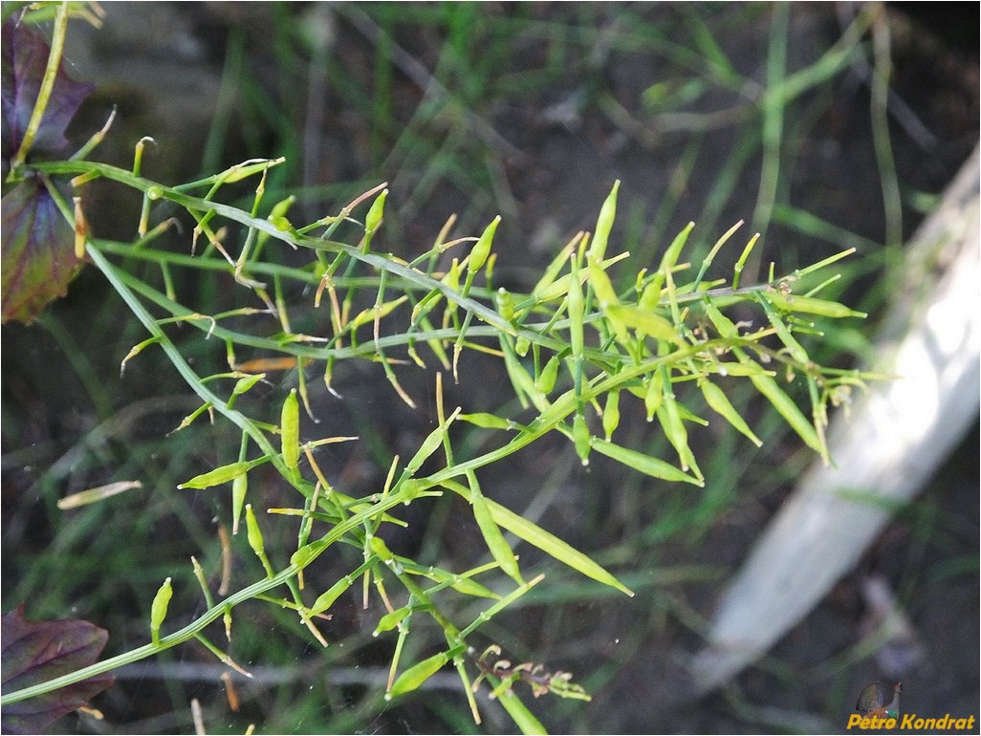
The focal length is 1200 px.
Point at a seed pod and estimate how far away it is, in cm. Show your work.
Pixel: (291, 430)
Endpoints: (291, 389), (291, 469)
Apparent size = 469 - 389 = 80 px
True size ≈ 1.6 cm
Distance from the camera = focal length · true size / apparent size = 1200 · 1.6 / 80 = 24.0 cm
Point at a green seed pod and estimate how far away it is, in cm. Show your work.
Pixel: (643, 463)
Endpoints: (593, 443), (704, 485)
Apparent size = √((704 - 593)² + (485 - 443)²) = 119 px
True size ≈ 2.4 cm
Distance from the camera = focal length · true size / apparent size = 1200 · 2.4 / 119 = 24.2 cm
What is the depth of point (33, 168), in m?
0.305
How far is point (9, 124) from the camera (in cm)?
30.5
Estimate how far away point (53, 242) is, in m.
0.308
